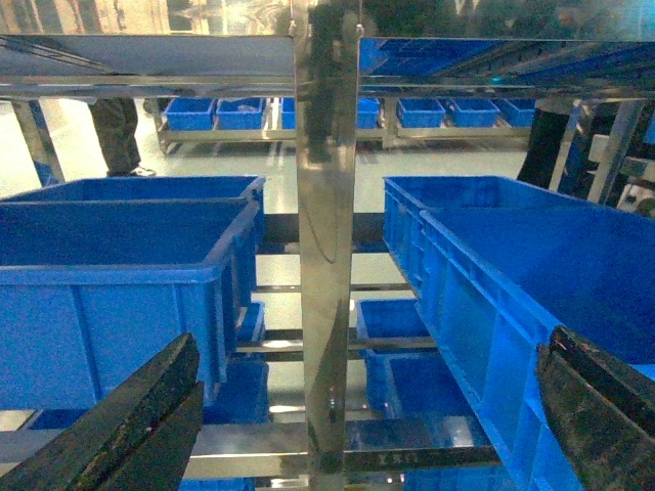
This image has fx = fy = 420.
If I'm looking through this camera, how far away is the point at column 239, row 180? 1019 millimetres
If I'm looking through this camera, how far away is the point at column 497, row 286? 396 millimetres
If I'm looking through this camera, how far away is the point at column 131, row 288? 408 millimetres
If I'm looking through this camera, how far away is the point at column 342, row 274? 309 millimetres
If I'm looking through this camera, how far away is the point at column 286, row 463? 434 millimetres
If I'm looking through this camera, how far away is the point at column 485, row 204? 1128 millimetres
